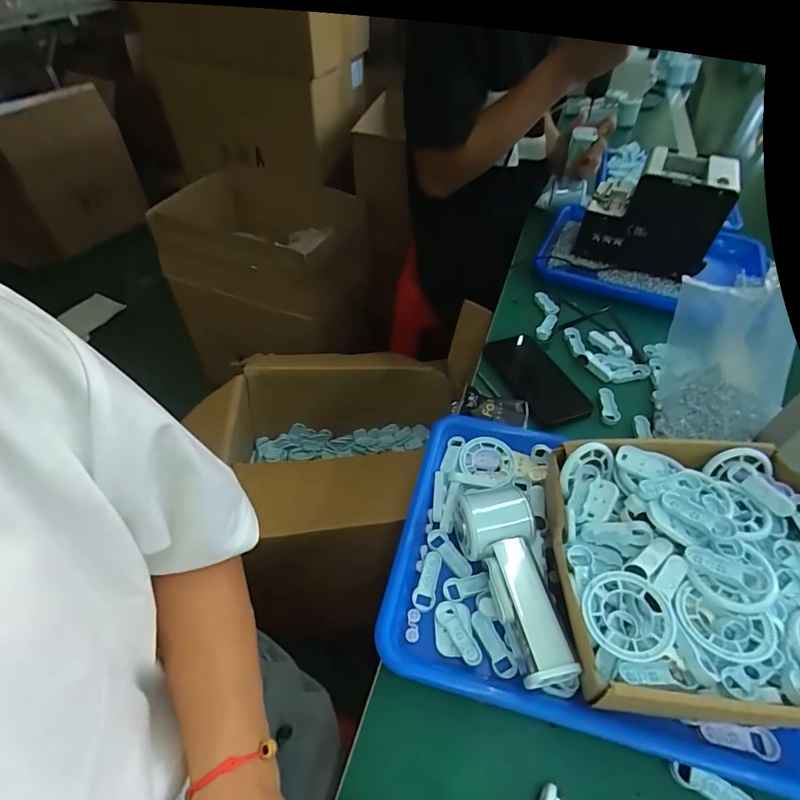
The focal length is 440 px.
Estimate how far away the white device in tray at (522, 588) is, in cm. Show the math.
Opposite edges: (484, 489), (544, 686)
Actual size ~ 17.1 cm
Apparent size = sqrt((544 - 484)**2 + (686 - 489)**2) = 206 px
Distance = focal length * actual size / apparent size = 440 * 17.1 / 206 = 36.5 cm
